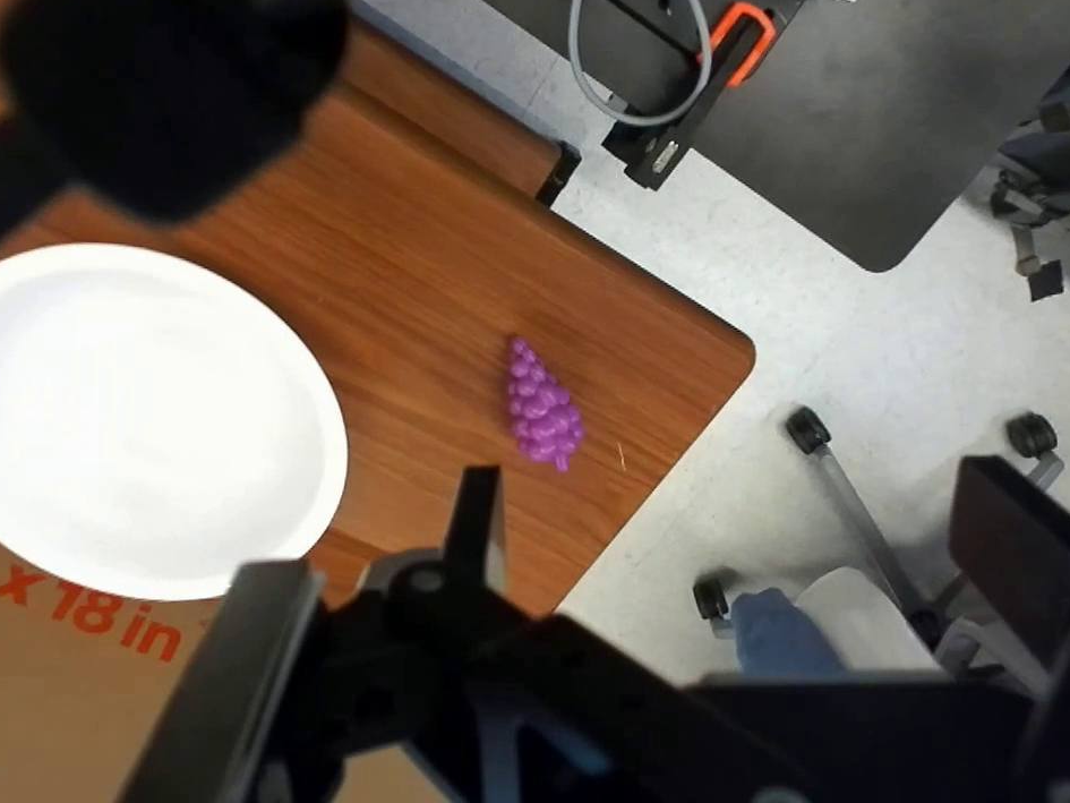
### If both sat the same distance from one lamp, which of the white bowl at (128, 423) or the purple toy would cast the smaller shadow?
the purple toy

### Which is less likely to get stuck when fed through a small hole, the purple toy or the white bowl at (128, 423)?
the purple toy

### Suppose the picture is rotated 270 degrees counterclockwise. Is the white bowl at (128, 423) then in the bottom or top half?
top

